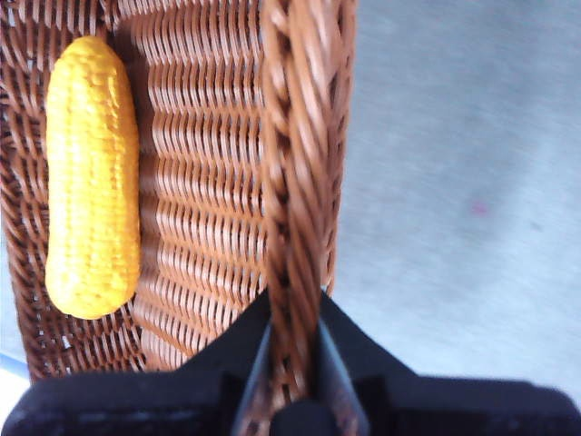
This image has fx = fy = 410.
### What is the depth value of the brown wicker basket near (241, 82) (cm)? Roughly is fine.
17 cm

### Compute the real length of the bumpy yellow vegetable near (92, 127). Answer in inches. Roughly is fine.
6 in

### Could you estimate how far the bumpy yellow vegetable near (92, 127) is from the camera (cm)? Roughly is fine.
20 cm

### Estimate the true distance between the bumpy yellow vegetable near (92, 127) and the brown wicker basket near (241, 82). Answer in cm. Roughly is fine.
8 cm

